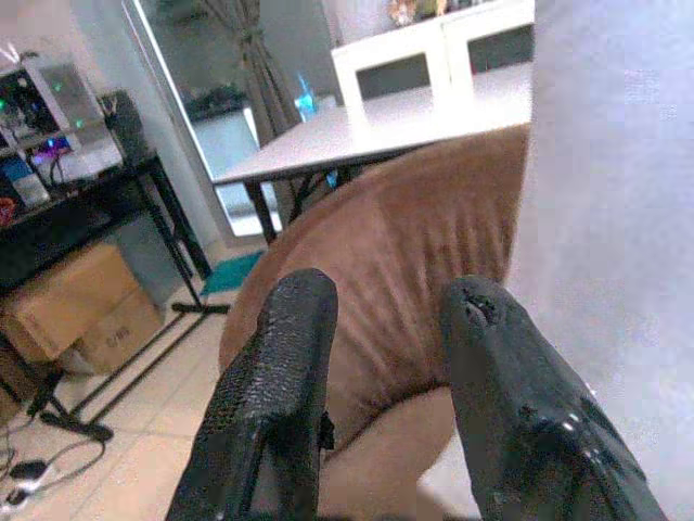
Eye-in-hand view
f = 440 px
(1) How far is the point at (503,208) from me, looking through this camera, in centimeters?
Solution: 63.2 centimeters
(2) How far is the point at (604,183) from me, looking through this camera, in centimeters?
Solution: 23.4 centimeters
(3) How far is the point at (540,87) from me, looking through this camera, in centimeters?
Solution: 26.6 centimeters
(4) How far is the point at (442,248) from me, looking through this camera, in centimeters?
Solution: 66.2 centimeters
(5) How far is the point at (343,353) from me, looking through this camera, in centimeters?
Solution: 65.7 centimeters
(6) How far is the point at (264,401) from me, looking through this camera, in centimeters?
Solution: 6.0 centimeters
